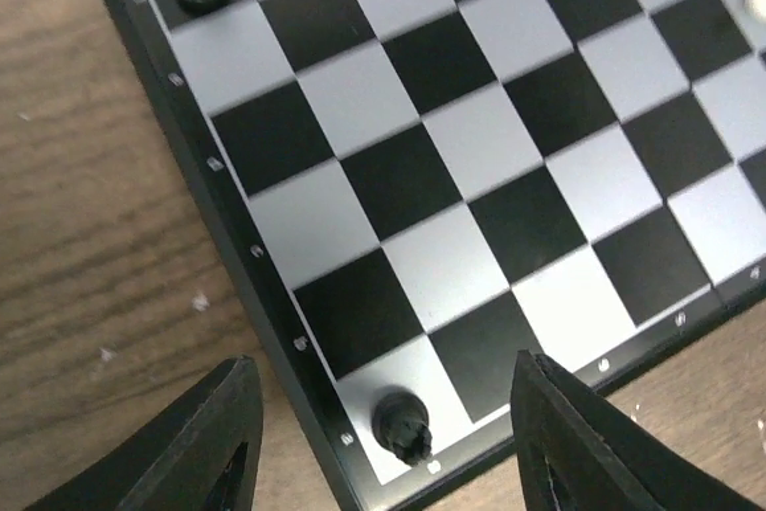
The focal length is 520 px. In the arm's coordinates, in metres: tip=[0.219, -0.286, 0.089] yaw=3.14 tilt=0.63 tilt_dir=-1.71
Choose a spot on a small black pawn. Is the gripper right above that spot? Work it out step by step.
Small black pawn: pixel (398, 418)
Spot straight below the gripper: (366, 351)
Gap right in the image ≈ 0.009 m
Gap up in the image ≈ -0.018 m
Image right, in the arm's axes = (cos(yaw), sin(yaw)) = (cos(3.14), sin(3.14)) = (-1.000, 0.002)
Image up, in the arm's axes = (-sin(yaw), cos(yaw)) = (-0.002, -1.000)
Move = gap right × image right + gap up × image up = 0.009 × (-1.000, 0.002) + (-0.018) × (-0.002, -1.000) = (-0.009, 0.018) m
Target = tip + move = (0.219, -0.286) + (-0.009, 0.018) = (0.210, -0.268) m
Distance to move = √((-0.009)² + 0.018²) = 0.02012 m
Lined up (within 0.02 m)? 0.02012 ≥ 0.02, so no
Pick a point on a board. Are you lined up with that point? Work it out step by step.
Board: pixel (480, 121)
Spot straight below the gripper: (366, 351)
Gap right in the image ≈ 0.039 m
Gap up in the image ≈ 0.075 m
Image right, in the arm's axes = (cos(yaw), sin(yaw)) = (cos(3.14), sin(3.14)) = (-1.000, 0.002)
Image up, in the arm's axes = (-sin(yaw), cos(yaw)) = (-0.002, -1.000)
Move = gap right × image right + gap up × image up = 0.039 × (-1.000, 0.002) + 0.075 × (-0.002, -1.000) = (-0.039, -0.075) m
Target = tip + move = (0.219, -0.286) + (-0.039, -0.075) = (0.180, -0.361) m
Distance to move = √((-0.039)² + (-0.075)²) = 0.085 m
Lined up (within 0.02 m)? 0.085 ≥ 0.02, so no
